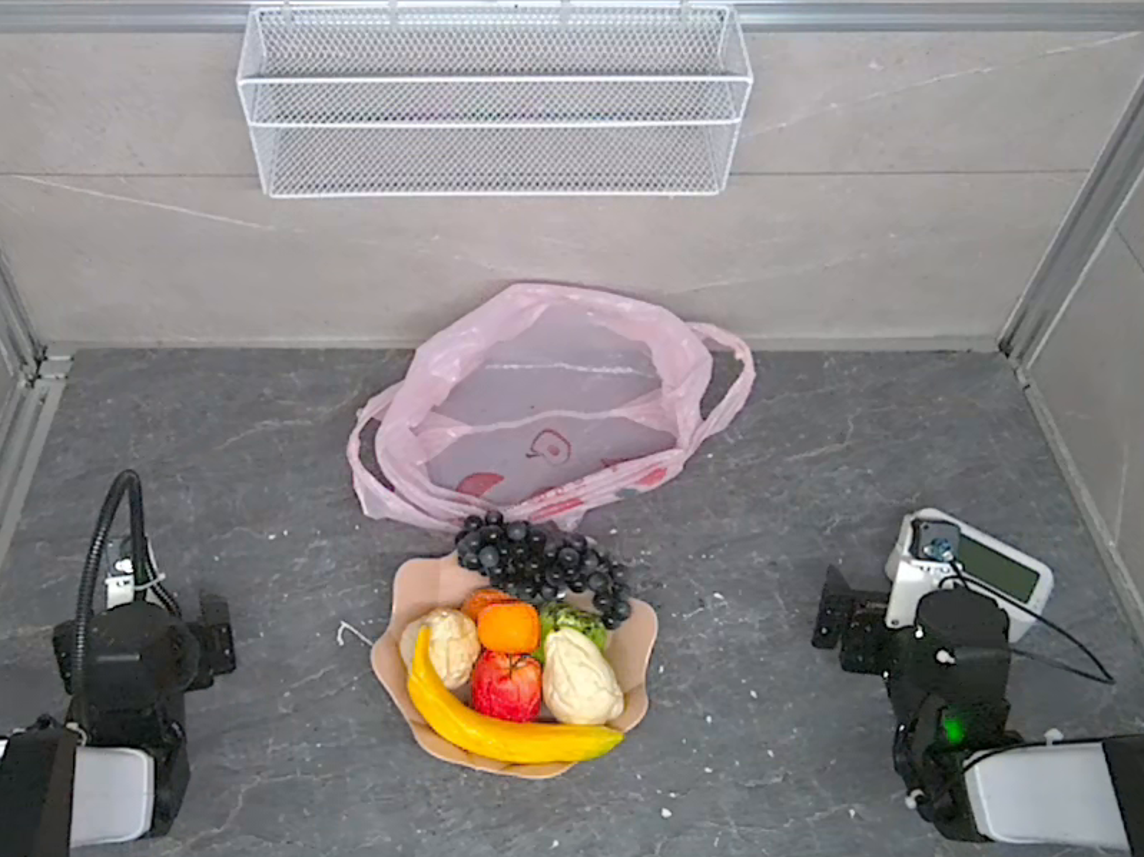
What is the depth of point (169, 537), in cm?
107.4
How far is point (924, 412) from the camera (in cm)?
117.5
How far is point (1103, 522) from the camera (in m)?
1.13
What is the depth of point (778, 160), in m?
1.07
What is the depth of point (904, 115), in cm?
103.9
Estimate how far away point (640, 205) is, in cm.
111.6
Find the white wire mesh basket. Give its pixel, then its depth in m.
(348, 115), 0.901 m
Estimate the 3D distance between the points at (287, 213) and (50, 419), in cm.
35.7
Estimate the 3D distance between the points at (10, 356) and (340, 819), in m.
0.70
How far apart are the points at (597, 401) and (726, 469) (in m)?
0.16
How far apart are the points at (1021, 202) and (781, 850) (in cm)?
71.9
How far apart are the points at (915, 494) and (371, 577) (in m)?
0.58
